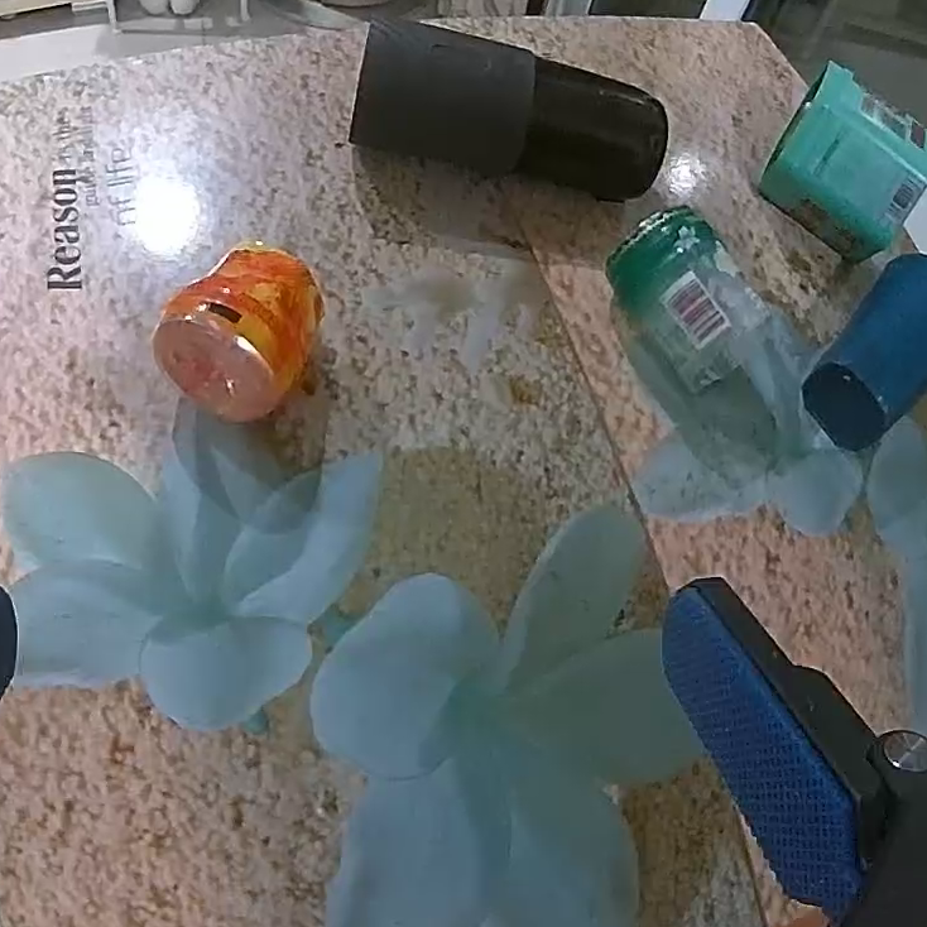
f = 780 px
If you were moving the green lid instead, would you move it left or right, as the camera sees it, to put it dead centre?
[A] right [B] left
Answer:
B
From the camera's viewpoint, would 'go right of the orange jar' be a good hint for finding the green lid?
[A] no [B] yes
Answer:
B
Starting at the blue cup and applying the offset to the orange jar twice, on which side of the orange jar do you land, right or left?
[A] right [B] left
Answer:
B
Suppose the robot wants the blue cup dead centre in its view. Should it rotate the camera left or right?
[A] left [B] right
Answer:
B
